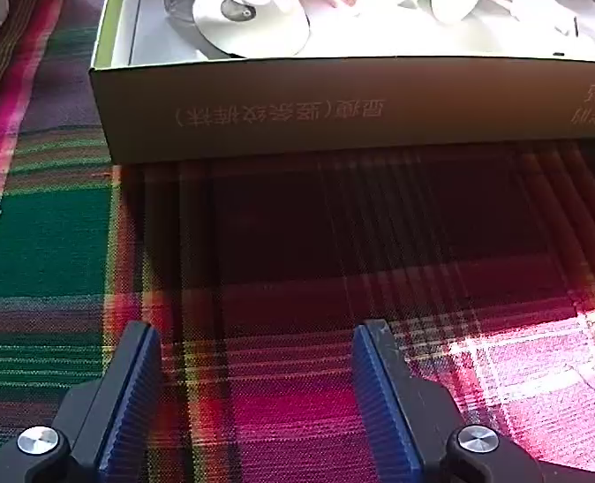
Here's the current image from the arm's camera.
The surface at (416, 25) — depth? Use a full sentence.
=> The camera is separated from the surface at (416, 25) by 21.2 centimetres.
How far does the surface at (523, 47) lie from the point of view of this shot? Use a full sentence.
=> In this image, the depth of the surface at (523, 47) is roughly 20.9 centimetres.
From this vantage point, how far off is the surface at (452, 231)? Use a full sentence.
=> The scene depth at the surface at (452, 231) is 15.4 centimetres.
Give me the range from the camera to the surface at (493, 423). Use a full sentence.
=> The distance from the camera to the surface at (493, 423) is 12.1 centimetres.
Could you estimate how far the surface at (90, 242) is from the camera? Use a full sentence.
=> From the viewpoint of this photo, the surface at (90, 242) is 14.5 centimetres away.
